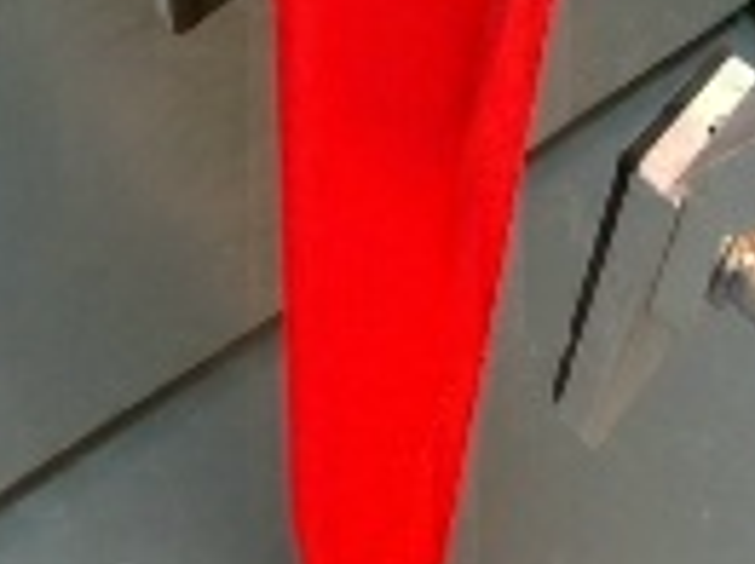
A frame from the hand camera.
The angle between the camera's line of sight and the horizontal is 50°.
